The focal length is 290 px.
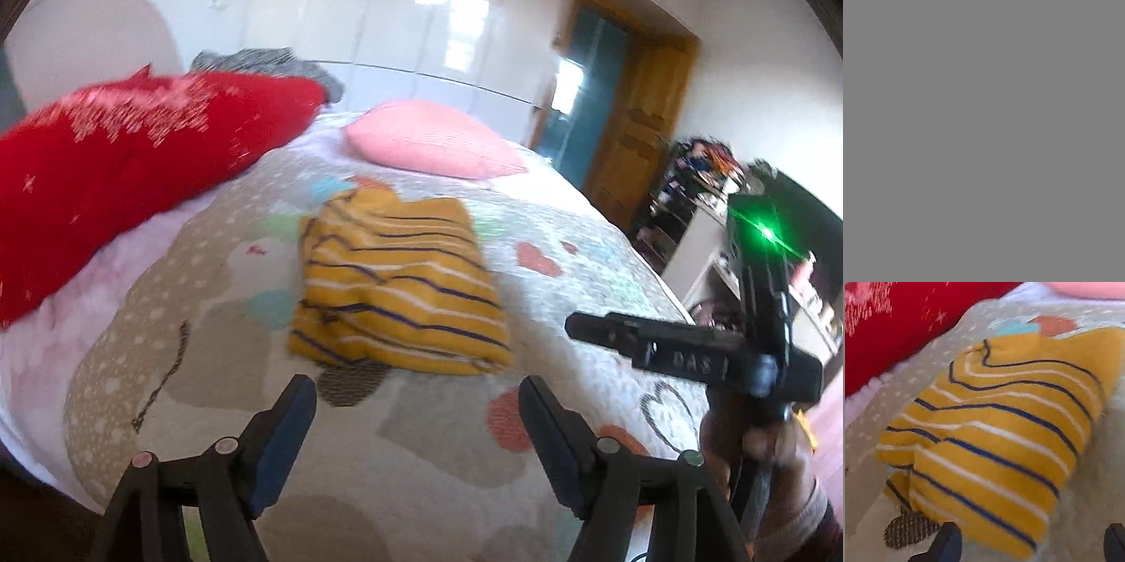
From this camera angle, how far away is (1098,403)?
26.7 cm

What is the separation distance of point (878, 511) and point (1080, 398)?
0.793 ft

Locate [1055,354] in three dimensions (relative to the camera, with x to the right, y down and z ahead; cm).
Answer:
(7.5, -7.5, 30.7)

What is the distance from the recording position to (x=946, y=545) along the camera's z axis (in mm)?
102

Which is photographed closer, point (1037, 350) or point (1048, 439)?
point (1048, 439)

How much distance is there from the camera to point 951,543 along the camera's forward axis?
105mm

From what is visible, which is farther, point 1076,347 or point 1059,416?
point 1076,347

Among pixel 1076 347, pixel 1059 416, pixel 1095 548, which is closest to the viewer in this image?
pixel 1095 548

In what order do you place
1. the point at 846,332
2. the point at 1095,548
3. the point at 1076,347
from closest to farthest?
the point at 1095,548, the point at 1076,347, the point at 846,332

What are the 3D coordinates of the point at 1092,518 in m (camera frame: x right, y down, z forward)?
(0.085, 0.076, 0.213)

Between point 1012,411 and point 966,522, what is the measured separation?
98 millimetres

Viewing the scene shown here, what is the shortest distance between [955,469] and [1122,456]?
151 mm

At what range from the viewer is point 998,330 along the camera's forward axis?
0.560 meters

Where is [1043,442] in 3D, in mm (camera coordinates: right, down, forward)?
(45, 16, 223)

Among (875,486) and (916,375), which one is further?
(916,375)

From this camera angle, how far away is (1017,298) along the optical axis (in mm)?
761

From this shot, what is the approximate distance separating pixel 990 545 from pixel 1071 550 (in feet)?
0.207

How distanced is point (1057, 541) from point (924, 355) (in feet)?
1.559

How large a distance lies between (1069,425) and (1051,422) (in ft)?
0.052

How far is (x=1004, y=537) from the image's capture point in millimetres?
207

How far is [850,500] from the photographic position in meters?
0.327

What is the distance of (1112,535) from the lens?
0.092 meters

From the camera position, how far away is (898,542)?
0.258 metres
